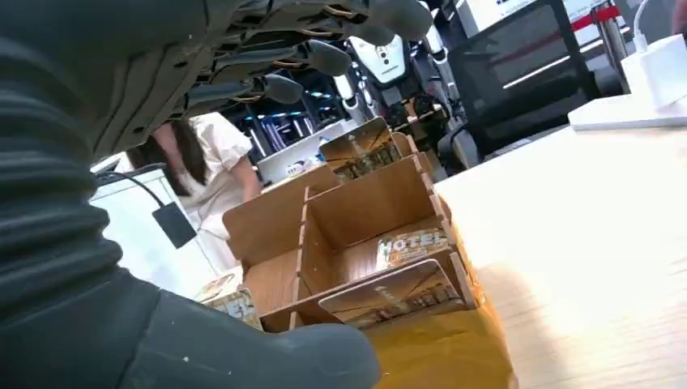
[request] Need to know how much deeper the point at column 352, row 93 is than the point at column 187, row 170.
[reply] 1.30m.
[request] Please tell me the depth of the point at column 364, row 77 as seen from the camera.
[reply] 2.43m.
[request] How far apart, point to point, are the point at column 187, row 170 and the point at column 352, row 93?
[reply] 1.56m.
